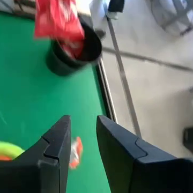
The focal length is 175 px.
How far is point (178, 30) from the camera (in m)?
3.167
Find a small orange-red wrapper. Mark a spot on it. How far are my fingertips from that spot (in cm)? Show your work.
Where the fingertips would meet: at (88, 125), depth ≈ 10.9 cm
Small orange-red wrapper: at (76, 152), depth ≈ 44.8 cm
Forward = object depth − fingertip depth = 44.8 − 10.9 = 33.9 cm
Right of the fingertips ≈ 0.2 cm
Down from the fingertips ≈ 12.6 cm
Distance = √(forward² + right² + down²) = √(33.9² + 0.2² + 12.6²) = 36.2 cm
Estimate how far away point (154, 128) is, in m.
1.925
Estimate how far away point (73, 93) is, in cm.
53.5
